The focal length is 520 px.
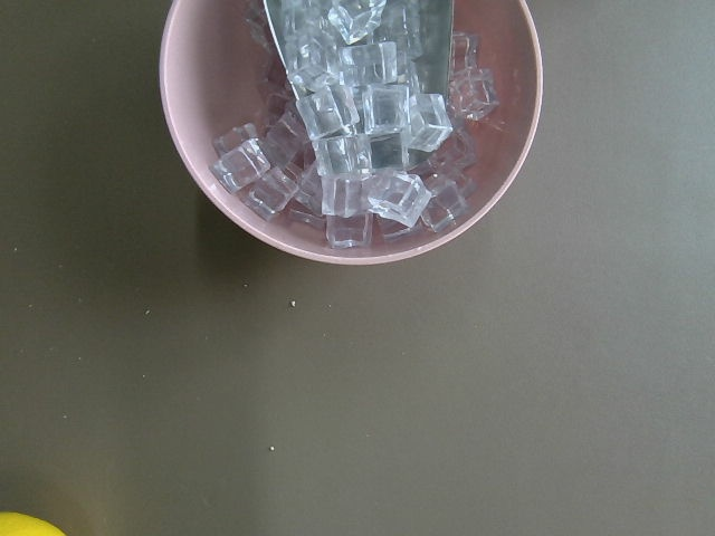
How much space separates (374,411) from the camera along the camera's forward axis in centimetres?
35.7

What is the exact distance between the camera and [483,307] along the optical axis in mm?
364

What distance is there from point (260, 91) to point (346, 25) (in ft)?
0.298

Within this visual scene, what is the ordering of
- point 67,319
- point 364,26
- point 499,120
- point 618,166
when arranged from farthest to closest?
point 618,166, point 67,319, point 499,120, point 364,26

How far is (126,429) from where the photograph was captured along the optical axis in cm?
34.6

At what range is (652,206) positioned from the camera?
374 millimetres

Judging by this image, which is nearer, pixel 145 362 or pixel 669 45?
pixel 145 362

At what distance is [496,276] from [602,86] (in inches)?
6.28

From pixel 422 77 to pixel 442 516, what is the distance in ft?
0.944

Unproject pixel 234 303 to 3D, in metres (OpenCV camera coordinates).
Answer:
(-0.085, 0.025, 0.354)

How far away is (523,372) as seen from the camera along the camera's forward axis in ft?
1.194

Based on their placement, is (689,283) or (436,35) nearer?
(436,35)

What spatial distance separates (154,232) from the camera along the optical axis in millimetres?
352

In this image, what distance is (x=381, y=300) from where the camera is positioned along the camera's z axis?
0.360 m

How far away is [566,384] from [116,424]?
12.24 inches

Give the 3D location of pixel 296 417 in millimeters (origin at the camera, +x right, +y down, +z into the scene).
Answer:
(-43, 103, 353)

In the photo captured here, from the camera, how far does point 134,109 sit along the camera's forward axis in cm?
35.4

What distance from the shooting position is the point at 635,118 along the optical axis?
1.231 ft

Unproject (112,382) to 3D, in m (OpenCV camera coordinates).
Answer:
(-0.166, 0.078, 0.347)

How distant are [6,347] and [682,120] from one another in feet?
1.641

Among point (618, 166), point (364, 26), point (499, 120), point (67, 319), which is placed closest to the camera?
point (364, 26)

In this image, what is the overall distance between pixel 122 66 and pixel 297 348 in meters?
0.229

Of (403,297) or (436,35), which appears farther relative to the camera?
(403,297)
